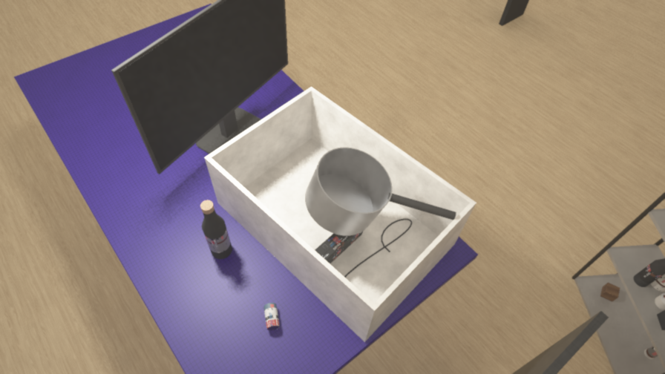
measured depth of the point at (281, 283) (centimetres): 125
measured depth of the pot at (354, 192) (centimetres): 125
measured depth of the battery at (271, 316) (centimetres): 116
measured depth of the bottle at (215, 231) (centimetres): 117
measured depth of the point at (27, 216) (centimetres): 239
